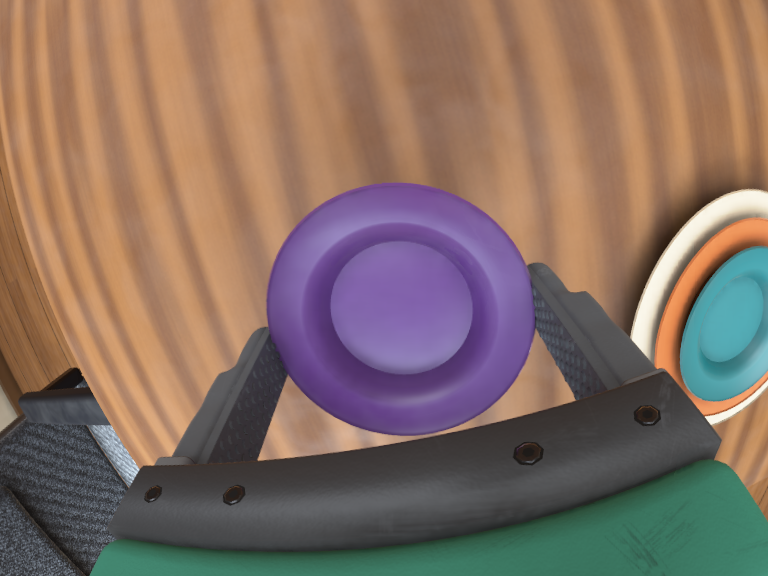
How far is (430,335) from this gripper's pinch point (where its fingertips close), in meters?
0.014

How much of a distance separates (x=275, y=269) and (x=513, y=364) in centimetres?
9.4

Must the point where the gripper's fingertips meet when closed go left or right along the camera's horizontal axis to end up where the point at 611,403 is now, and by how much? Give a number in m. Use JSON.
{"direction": "right", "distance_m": 0.032}

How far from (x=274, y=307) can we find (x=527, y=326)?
93mm

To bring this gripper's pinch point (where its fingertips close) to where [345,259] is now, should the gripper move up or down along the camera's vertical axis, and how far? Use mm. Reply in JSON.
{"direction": "up", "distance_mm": 23}

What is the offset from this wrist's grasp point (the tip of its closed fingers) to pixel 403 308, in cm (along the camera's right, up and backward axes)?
(0.2, 0.4, 0.0)

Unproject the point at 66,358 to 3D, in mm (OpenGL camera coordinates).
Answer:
(-1377, -306, -1312)

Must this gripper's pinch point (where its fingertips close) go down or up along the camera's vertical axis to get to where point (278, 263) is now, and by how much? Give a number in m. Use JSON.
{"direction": "up", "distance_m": 0.021}

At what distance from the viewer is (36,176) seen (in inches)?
8.95

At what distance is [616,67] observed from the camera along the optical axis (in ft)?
0.538

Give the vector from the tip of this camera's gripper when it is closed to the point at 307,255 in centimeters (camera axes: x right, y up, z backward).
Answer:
(-3.3, 2.3, 1.4)

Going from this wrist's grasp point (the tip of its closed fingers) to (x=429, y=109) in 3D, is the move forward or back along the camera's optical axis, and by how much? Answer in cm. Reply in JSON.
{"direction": "forward", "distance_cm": 3.5}

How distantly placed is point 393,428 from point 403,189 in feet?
0.310

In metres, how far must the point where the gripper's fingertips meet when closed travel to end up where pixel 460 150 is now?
0.098

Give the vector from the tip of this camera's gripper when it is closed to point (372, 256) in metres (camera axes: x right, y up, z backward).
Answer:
(-0.010, 0.024, 0.005)

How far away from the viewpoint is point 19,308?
1.273 m

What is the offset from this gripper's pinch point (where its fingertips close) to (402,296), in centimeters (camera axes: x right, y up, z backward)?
(0.1, 0.9, 0.1)

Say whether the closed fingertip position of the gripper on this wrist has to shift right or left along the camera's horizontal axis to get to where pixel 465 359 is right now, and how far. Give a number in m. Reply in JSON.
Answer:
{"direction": "right", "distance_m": 0.026}

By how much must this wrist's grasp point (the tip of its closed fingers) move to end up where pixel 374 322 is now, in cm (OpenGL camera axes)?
(-1.0, -0.2, -0.4)

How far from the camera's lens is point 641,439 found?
4.8 cm
